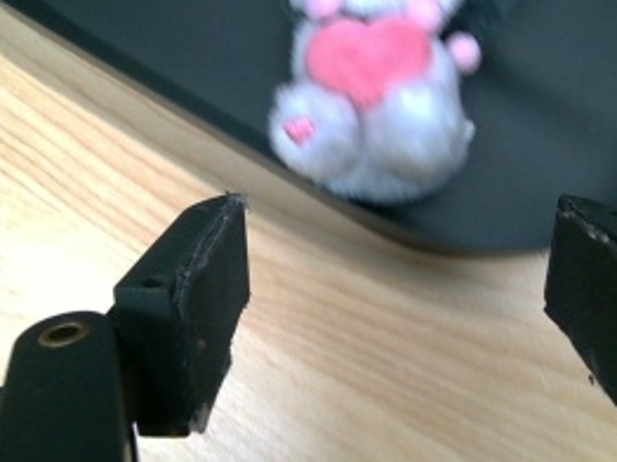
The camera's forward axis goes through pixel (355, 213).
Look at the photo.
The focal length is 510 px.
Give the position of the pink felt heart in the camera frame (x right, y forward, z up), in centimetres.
(0.2, 12.7, 3.9)

